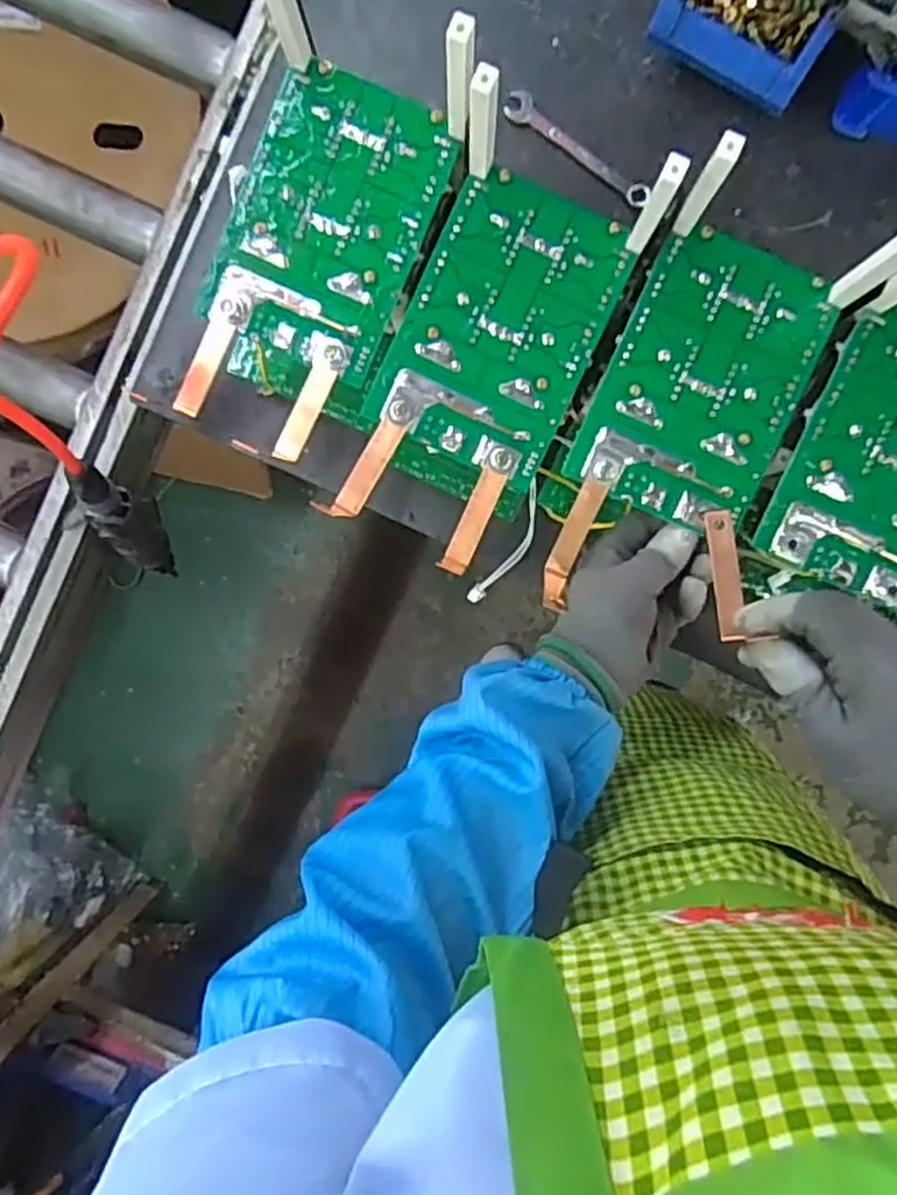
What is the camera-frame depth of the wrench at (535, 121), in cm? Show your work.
Edges: (506, 96), (644, 204)
True size across the view: about 13.4 cm
Size in the image = sqrt((644 - 506)^2 + (204 - 96)^2) = 175 px
Focal length: about 750 px
Depth = focal length * true size / size in the image = 750 * 13.4 / 175 = 57.4 cm
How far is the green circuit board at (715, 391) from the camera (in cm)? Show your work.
Edges: (766, 252), (646, 512)
True size across the view: about 17.1 cm
Size in the image = sqrt((766 - 646)^2 + (512 - 252)^2) = 286 px
Depth = focal length * true size / size in the image = 750 * 17.1 / 286 = 44.8 cm
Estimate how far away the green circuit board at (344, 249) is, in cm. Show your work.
Edges: (385, 88), (259, 389)
True size across the view: about 19.6 cm
Size in the image = sqrt((385 - 259)^2 + (389 - 88)^2) = 326 px
Depth = focal length * true size / size in the image = 750 * 19.6 / 326 = 45.1 cm
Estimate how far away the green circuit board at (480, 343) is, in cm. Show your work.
Edges: (562, 197), (427, 484)
True size across the view: about 19.0 cm
Size in the image = sqrt((562 - 427)^2 + (484 - 197)^2) = 317 px
Depth = focal length * true size / size in the image = 750 * 19.0 / 317 = 45.0 cm
